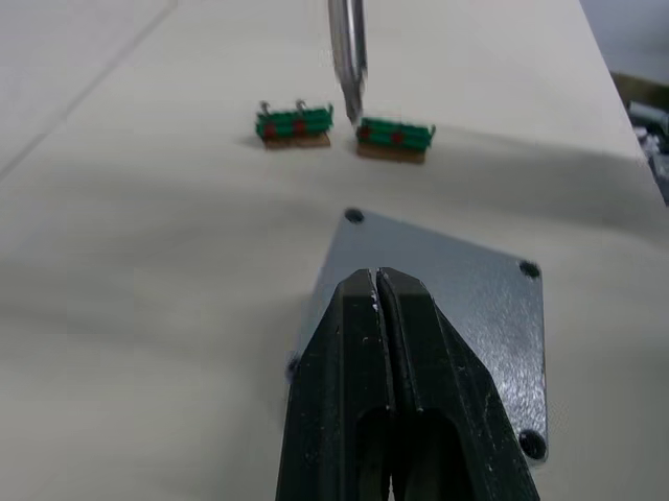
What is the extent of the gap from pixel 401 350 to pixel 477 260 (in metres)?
0.086

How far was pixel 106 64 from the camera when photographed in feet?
0.947

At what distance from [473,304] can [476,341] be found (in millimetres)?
13

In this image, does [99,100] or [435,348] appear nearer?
[435,348]

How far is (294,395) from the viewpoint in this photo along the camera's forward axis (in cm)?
6.1

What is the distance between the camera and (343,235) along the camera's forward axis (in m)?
0.137

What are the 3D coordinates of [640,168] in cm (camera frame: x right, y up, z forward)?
(21.9, 5.8, 29.2)

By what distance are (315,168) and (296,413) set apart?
20.2cm

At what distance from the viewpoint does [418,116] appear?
29.3 centimetres

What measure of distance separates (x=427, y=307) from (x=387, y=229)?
70mm

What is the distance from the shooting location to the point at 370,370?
6.2 cm

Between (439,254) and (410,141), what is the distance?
0.134 meters

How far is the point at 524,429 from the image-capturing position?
0.109 meters

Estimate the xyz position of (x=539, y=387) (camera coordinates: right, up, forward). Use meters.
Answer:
(0.061, -0.041, 0.121)

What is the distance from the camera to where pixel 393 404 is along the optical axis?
60 millimetres

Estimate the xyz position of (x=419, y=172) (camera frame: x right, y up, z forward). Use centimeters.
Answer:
(5.3, 4.8, 25.6)

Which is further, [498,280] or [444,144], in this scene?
[444,144]

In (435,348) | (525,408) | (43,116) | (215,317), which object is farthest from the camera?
(43,116)

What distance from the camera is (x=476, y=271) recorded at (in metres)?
0.137

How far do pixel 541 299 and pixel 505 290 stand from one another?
1.5 centimetres

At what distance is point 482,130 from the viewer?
0.960 feet

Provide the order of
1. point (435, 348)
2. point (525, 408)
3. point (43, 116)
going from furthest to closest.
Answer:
point (43, 116), point (525, 408), point (435, 348)

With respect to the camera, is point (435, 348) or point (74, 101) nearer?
point (435, 348)
